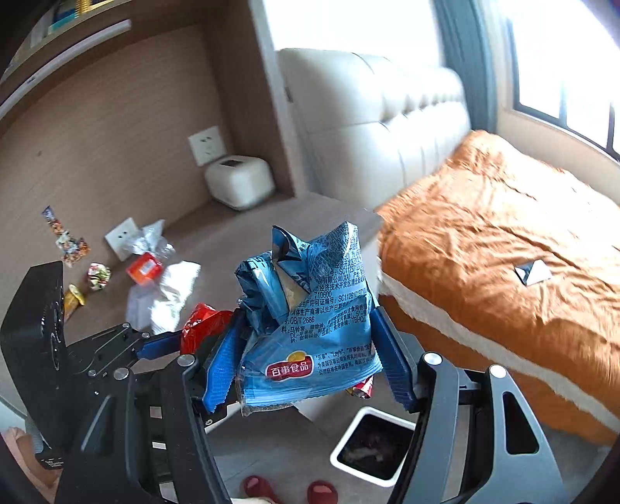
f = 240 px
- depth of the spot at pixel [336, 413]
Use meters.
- 0.798 meters
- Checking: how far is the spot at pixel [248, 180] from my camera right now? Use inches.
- 18.3 inches
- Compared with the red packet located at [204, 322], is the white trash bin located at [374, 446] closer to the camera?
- no
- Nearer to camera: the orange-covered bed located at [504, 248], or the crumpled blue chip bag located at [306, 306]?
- the crumpled blue chip bag
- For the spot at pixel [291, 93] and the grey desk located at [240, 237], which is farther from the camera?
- the spot at pixel [291, 93]
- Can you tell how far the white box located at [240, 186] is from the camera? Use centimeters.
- 46.1 centimeters
